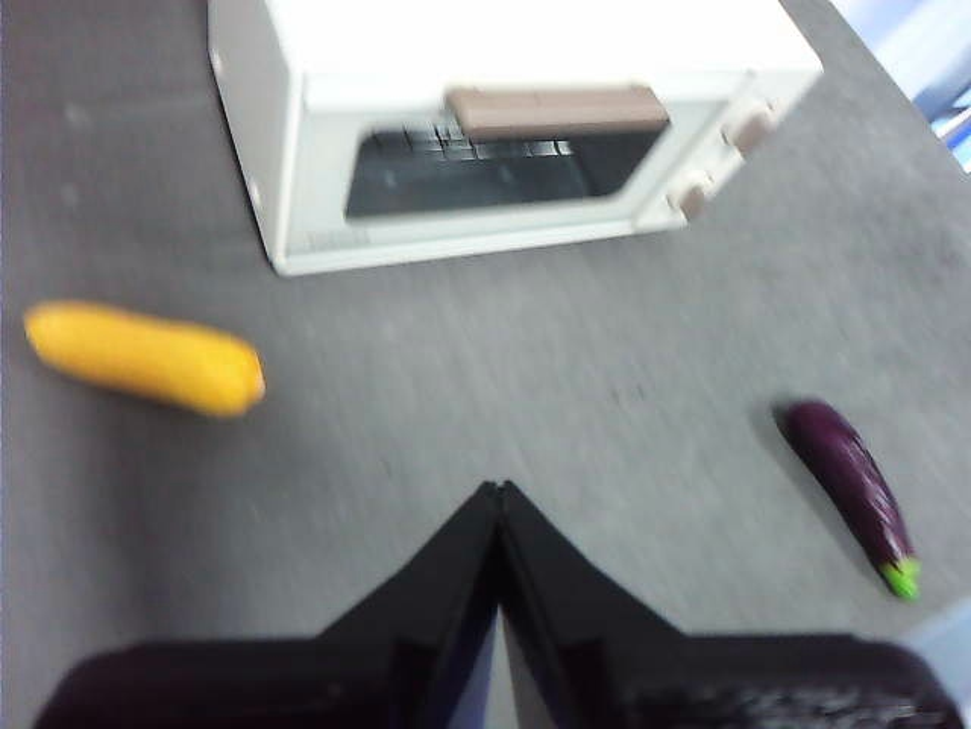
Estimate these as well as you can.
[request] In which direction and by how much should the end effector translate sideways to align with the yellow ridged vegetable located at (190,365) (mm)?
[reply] left 181 millimetres
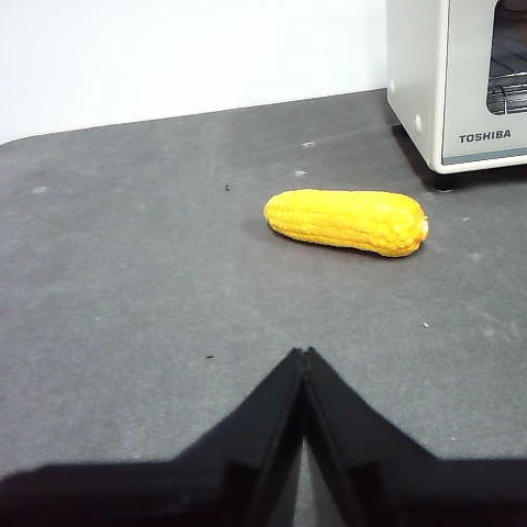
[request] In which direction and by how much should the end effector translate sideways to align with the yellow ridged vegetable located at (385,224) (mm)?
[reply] right 57 millimetres
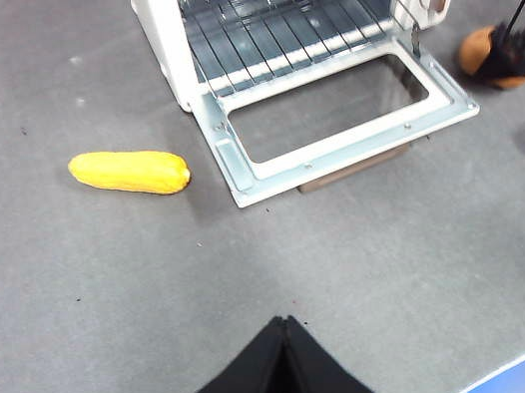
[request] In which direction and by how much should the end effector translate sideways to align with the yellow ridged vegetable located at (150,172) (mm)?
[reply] left 144 millimetres
